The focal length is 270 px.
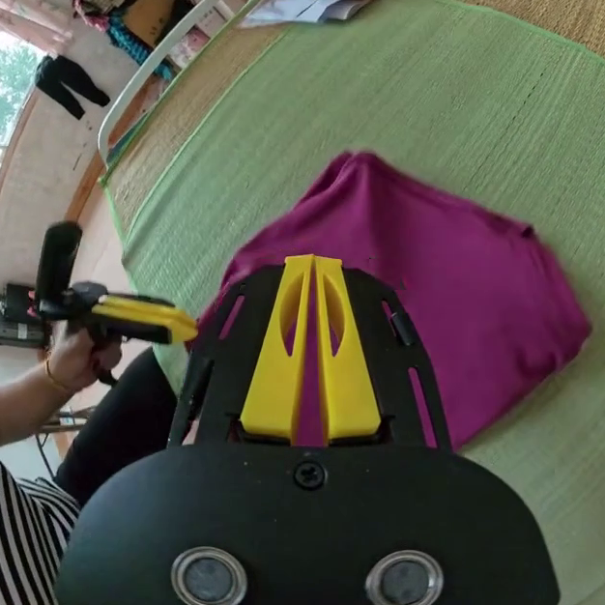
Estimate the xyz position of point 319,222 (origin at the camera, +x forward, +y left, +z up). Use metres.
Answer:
(0.293, -0.019, 0.089)

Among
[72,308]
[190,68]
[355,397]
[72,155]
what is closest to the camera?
[355,397]

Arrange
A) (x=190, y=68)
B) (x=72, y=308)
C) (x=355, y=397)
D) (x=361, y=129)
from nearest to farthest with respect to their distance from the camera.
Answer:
(x=355, y=397) → (x=72, y=308) → (x=361, y=129) → (x=190, y=68)

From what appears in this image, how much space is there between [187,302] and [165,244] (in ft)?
0.423

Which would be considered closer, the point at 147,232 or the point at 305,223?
the point at 305,223

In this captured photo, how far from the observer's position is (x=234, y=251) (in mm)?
362

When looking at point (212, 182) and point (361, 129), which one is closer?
point (361, 129)

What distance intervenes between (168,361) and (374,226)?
0.349m

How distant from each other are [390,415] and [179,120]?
68.7cm

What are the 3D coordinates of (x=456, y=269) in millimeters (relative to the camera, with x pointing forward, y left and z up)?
(231, -146, 29)

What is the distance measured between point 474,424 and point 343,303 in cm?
22.3

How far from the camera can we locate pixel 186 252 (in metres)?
0.405

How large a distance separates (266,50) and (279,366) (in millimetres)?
625

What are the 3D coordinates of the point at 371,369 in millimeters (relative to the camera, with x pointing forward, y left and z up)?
(76, -20, -20)

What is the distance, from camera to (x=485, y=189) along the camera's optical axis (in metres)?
0.227

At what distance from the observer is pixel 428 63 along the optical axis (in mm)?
253

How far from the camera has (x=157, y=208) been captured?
462 millimetres

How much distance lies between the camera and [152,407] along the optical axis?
1.208 ft

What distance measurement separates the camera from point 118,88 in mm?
1733

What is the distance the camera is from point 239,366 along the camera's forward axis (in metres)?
0.076

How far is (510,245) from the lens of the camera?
0.200 metres

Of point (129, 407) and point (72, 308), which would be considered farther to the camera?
point (129, 407)

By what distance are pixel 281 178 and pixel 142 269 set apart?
0.314m
